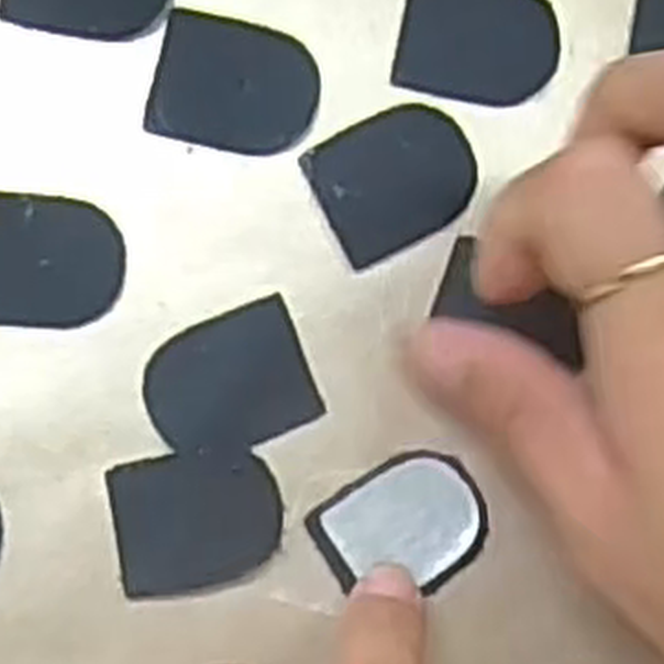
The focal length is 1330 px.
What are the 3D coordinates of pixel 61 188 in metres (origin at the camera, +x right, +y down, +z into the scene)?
(-0.056, -0.030, 0.273)

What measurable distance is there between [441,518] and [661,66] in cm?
10.1

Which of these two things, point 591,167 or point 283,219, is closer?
point 591,167

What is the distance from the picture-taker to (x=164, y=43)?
278 millimetres

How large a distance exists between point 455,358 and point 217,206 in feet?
0.197

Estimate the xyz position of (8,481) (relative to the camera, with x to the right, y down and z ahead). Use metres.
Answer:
(-0.066, 0.030, 0.268)

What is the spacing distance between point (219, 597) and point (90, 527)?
0.030m

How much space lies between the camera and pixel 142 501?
26.9 centimetres

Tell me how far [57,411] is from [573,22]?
5.41 inches

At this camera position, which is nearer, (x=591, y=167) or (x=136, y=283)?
(x=591, y=167)

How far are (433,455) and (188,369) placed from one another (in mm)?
54

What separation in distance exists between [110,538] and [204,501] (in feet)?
0.067

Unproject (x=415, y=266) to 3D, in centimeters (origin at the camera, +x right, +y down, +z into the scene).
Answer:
(1.7, -1.4, 27.9)

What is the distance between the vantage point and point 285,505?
10.78 inches

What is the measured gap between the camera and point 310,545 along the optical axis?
0.274 m

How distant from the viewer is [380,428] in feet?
0.909

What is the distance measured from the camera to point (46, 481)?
26.8 centimetres

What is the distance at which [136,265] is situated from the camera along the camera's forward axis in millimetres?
274

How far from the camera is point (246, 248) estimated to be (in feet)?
0.908

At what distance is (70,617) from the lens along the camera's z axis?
265mm

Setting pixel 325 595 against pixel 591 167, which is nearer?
pixel 591 167
